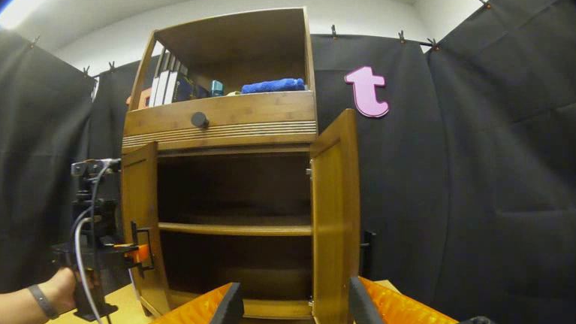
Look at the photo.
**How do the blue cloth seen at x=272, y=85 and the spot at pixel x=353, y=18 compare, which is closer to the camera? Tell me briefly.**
The blue cloth seen at x=272, y=85, I think.

